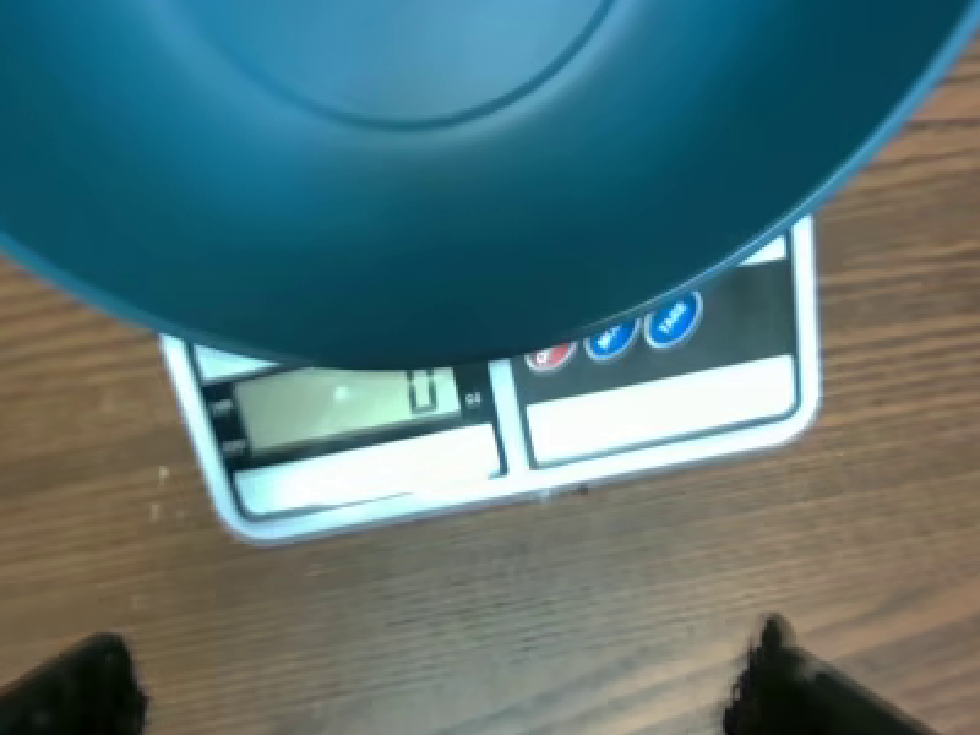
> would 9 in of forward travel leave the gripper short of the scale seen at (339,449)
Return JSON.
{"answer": false}
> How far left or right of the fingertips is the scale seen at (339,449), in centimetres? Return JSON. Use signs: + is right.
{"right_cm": -2.7}
